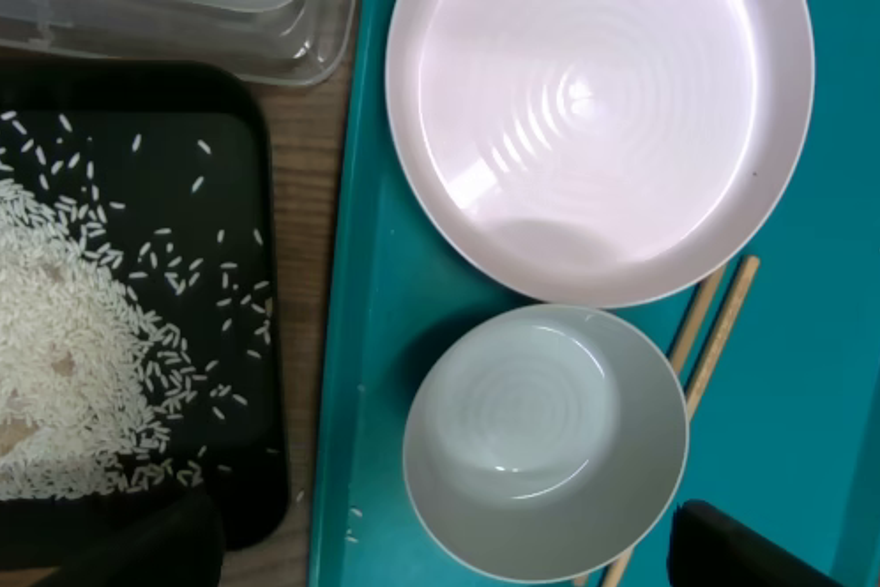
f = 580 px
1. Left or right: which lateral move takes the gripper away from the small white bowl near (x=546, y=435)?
left
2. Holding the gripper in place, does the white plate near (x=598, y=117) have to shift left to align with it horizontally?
Yes.
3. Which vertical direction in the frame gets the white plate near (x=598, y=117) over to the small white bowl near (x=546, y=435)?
down
